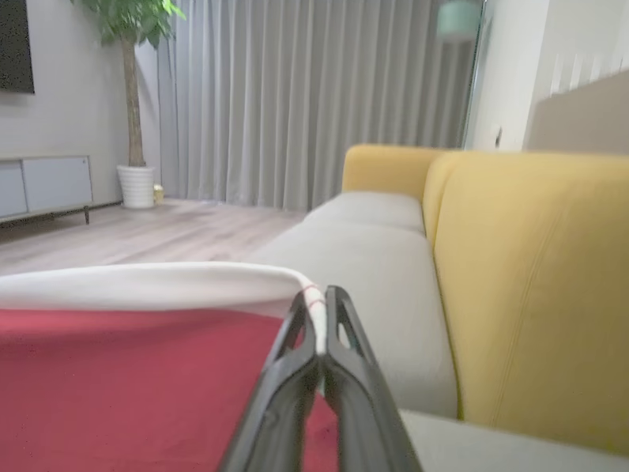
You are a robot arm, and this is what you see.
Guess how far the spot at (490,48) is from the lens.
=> 2852 millimeters
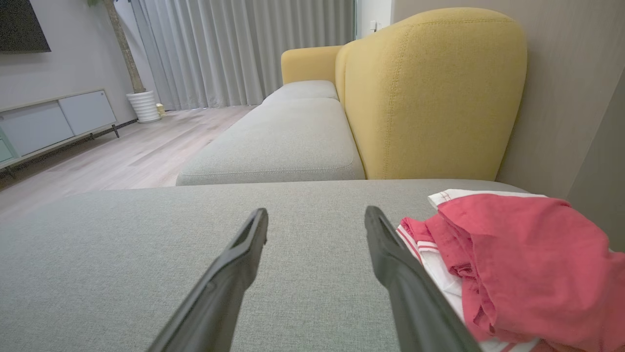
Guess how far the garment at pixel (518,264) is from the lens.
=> 194 millimeters
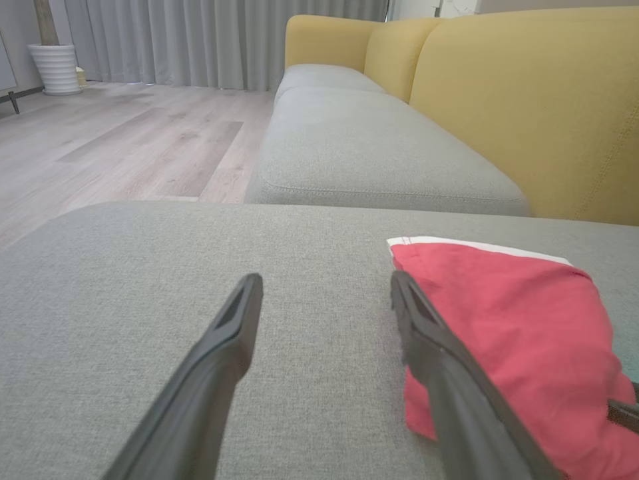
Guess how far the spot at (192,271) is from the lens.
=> 294 millimeters
